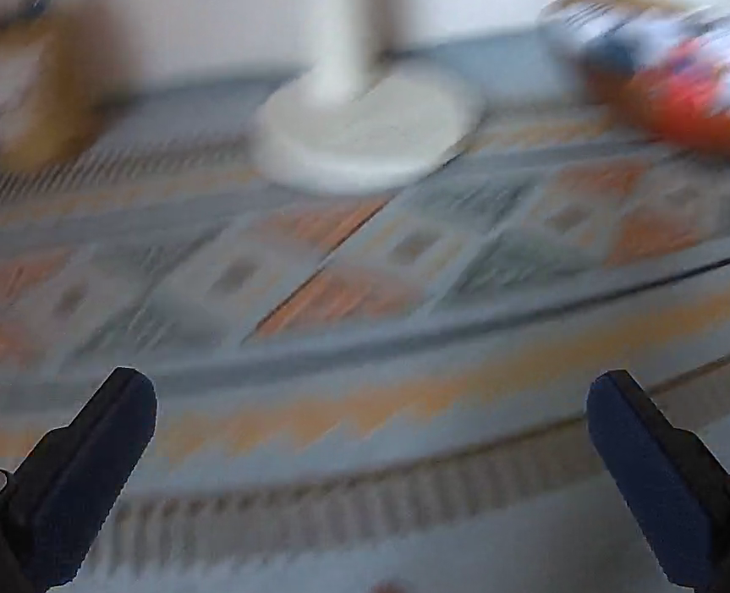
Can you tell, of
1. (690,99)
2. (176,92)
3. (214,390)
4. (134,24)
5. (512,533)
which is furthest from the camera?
(176,92)

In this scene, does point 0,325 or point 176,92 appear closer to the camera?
point 0,325

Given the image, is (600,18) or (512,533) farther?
(600,18)

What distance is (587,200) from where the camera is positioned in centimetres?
29.5

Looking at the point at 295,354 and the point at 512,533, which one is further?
the point at 295,354

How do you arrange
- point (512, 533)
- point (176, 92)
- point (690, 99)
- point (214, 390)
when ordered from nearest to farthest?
1. point (512, 533)
2. point (214, 390)
3. point (690, 99)
4. point (176, 92)

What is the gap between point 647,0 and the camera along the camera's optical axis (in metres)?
0.407

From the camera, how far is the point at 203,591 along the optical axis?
160mm

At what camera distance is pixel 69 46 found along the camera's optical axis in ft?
1.003

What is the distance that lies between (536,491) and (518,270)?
11.8cm

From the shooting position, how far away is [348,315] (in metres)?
0.246

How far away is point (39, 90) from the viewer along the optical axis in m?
0.295

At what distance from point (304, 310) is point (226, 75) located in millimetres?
263

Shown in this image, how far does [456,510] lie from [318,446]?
59 mm

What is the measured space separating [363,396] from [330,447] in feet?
0.088

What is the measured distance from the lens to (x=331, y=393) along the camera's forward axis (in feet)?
0.711

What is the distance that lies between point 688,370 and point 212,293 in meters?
0.236

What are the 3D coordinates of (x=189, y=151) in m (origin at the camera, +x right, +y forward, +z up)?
(-0.124, 0.342, 0.099)

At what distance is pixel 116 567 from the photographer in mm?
163

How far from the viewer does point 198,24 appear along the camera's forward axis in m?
0.365

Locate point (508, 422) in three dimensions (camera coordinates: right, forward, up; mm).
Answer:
(58, 204, -53)

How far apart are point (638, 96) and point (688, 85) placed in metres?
0.038

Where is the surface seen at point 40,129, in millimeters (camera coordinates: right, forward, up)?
(-240, 313, 114)
